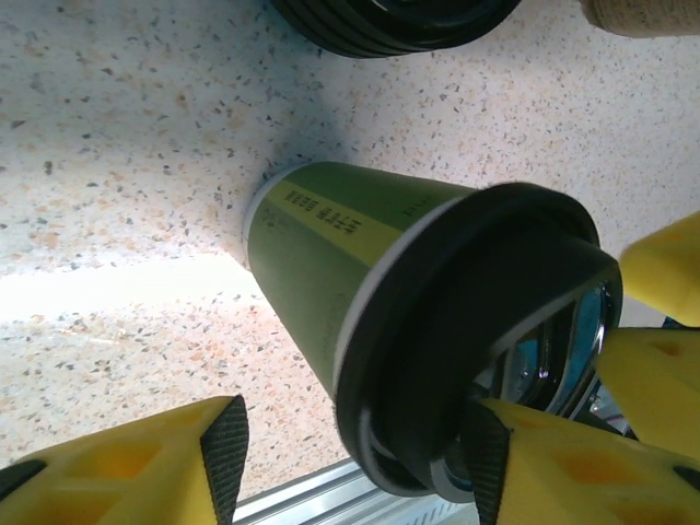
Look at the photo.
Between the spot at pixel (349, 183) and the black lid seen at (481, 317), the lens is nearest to the black lid seen at (481, 317).
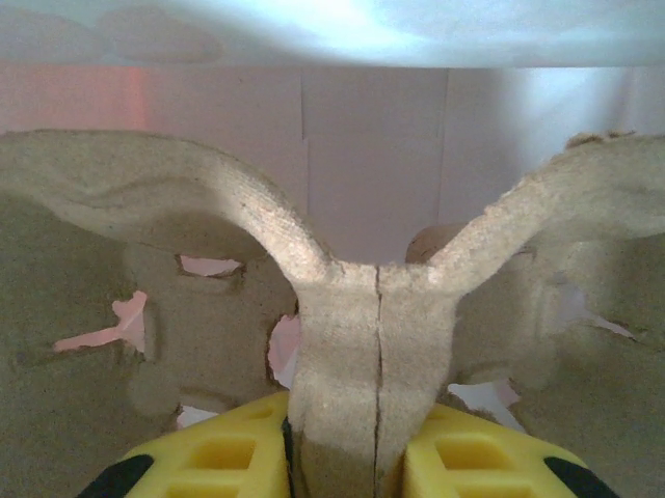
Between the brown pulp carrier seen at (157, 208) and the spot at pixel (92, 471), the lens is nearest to the brown pulp carrier seen at (157, 208).
